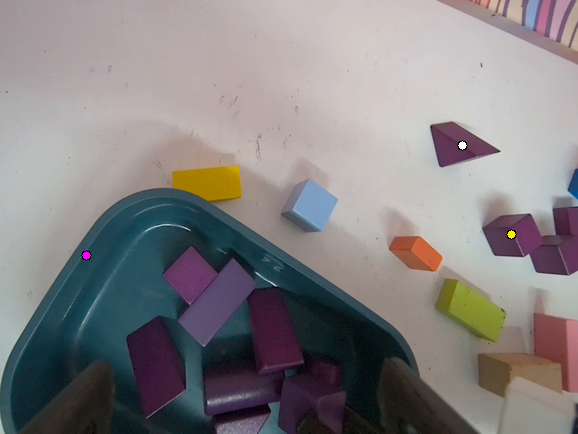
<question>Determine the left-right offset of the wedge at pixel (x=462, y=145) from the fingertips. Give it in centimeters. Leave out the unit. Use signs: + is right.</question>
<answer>+20.1</answer>
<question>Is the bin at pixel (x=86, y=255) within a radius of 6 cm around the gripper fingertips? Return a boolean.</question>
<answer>False</answer>
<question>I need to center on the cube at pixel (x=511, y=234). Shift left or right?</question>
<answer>right</answer>
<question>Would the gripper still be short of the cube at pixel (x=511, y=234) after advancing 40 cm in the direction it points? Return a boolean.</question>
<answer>False</answer>
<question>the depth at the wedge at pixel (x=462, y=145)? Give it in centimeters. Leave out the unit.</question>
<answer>29.2</answer>
